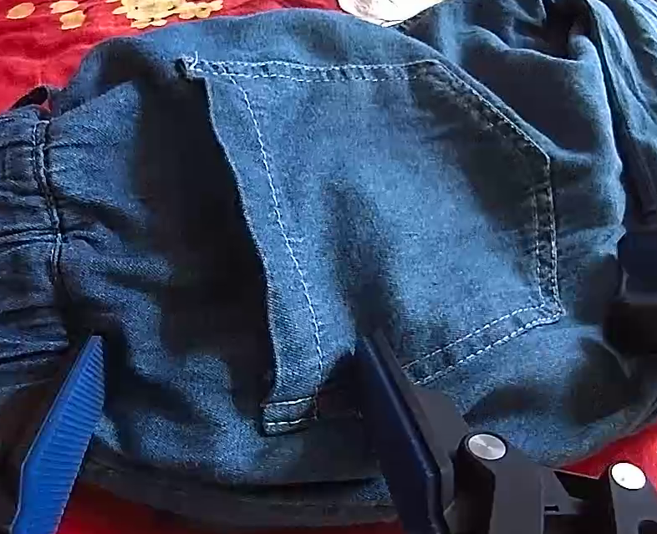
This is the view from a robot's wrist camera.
the spot at 374,459 camera distance:
11.1 cm
the spot at 411,190 camera distance:
14.8 cm
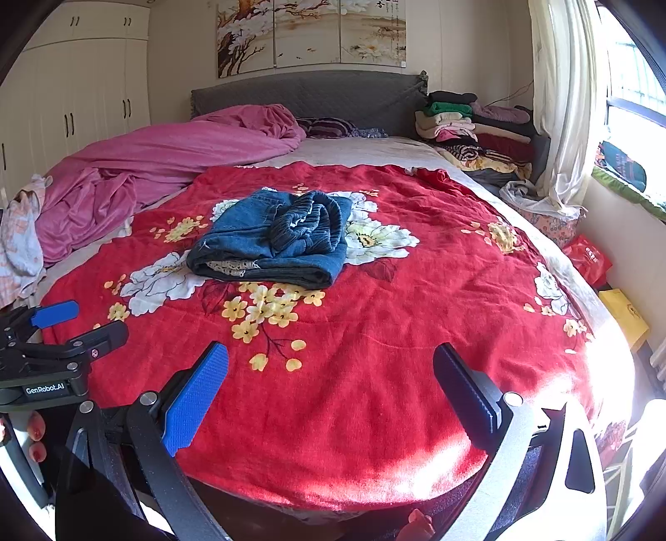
the spot at 364,209 camera distance:
46.0 cm
the spot at 127,255 camera distance:
35.7 cm
